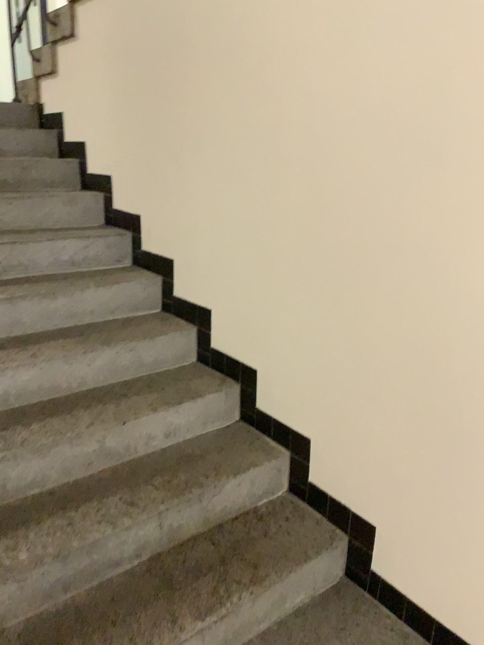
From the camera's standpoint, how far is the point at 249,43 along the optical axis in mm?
1781

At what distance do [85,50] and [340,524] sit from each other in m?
2.56

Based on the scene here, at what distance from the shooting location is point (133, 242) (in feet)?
8.73

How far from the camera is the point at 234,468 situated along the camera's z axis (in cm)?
184

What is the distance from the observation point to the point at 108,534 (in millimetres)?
1540

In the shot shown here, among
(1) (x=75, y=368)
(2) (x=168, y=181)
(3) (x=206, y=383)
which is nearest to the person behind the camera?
(1) (x=75, y=368)

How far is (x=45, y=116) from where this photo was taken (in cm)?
334

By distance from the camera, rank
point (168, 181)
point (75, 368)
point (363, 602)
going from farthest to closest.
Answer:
point (168, 181), point (75, 368), point (363, 602)

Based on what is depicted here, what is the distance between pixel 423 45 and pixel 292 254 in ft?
2.35

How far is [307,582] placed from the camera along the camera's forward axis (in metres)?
1.68

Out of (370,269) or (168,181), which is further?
(168,181)

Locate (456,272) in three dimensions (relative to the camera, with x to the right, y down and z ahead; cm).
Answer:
(53, -11, 132)

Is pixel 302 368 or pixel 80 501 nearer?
pixel 80 501

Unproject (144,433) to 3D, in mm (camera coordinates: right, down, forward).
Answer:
(-341, 414, 1882)

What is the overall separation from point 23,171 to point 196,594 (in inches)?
91.4

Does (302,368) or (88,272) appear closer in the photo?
(302,368)

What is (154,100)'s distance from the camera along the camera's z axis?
7.58 feet

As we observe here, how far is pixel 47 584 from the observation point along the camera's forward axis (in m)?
1.45

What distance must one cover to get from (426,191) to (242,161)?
2.51 feet

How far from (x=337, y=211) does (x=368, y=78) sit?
14.5 inches

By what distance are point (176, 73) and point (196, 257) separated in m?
0.73

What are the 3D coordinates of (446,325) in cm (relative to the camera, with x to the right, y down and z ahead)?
(52, 2, 136)

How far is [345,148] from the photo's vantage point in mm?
1534
